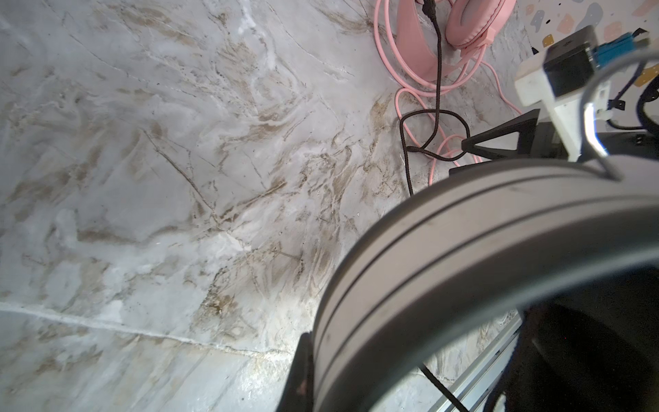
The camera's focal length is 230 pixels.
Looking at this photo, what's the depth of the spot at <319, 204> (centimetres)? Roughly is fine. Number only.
28
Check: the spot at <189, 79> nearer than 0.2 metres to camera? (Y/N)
N
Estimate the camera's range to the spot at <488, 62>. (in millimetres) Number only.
458
